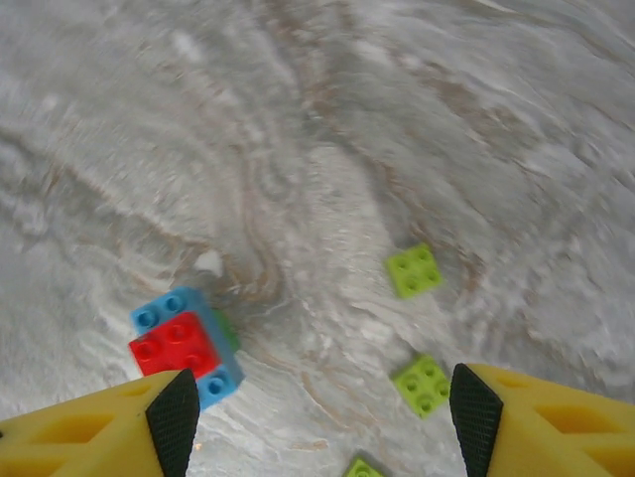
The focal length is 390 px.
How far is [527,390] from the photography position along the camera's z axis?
75mm

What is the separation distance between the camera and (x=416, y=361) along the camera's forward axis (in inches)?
11.26

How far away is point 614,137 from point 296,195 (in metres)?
0.28

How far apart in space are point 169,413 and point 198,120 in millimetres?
269

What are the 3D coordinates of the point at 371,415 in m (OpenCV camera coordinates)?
(0.038, 0.127, 0.278)

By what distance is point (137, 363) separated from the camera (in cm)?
18.4

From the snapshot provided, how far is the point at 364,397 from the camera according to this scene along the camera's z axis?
27.9 cm

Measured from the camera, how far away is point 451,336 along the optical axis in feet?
0.96

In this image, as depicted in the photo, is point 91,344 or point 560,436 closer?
point 560,436

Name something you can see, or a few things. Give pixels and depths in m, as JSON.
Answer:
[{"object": "red block", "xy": [184, 346], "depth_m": 0.186}]

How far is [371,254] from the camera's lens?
298mm

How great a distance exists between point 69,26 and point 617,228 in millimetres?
477

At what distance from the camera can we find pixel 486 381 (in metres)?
0.08

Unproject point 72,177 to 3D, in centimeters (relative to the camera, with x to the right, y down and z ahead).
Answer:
(-18.7, -4.7, 29.1)

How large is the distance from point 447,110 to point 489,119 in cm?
3.6

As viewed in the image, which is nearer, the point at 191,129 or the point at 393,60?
the point at 191,129

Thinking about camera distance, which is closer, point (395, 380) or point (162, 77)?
point (395, 380)

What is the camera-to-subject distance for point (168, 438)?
7.8 cm
